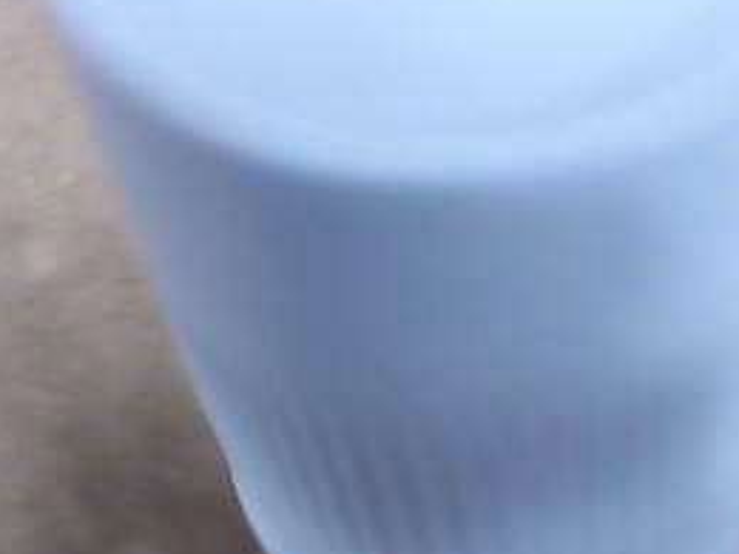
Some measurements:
> How far does the camera sit from the spot at pixel [595, 424], in centimeters?
11.5
> Give the depth of the spot at pixel [385, 498] relative to the camera. Use centimeters.
12.8
> which is nearer, the spot at pixel [581, 61] or the spot at pixel [75, 89]
spot at pixel [581, 61]
> what is distance of the spot at pixel [83, 29] to the camera
Use centimeters.
9.1
> Find the real distance, not the image one, between the spot at pixel [694, 75] and the spot at pixel [595, 424]. Use centimeters.
4.2
